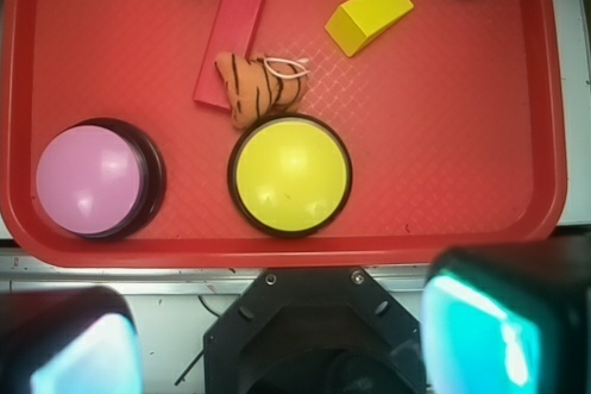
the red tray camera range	0.29 m
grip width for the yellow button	0.08 m
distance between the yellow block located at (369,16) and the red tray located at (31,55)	0.25 m
